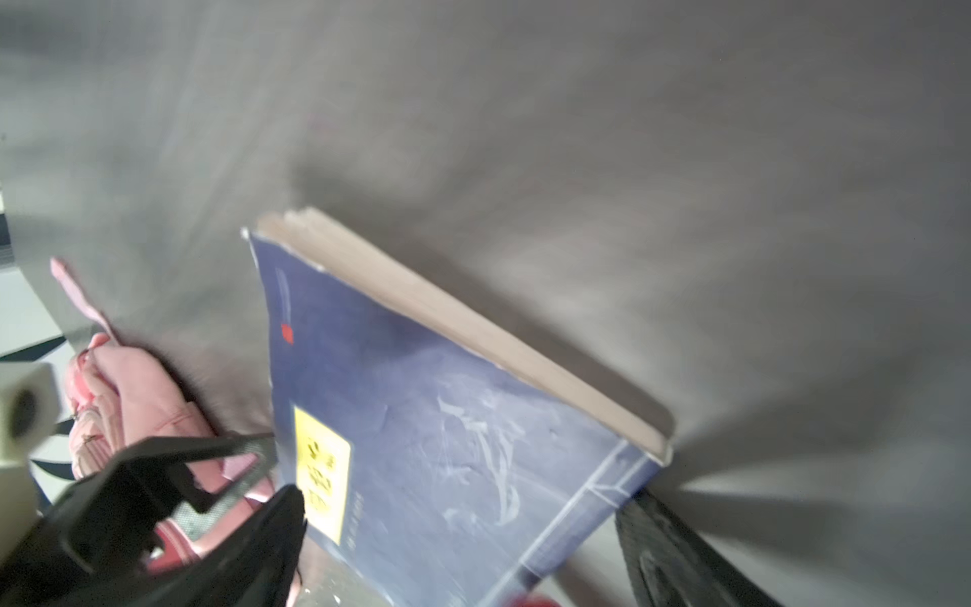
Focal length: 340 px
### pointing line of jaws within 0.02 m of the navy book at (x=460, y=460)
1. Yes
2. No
1. Yes

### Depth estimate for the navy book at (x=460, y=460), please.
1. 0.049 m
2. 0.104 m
2. 0.104 m

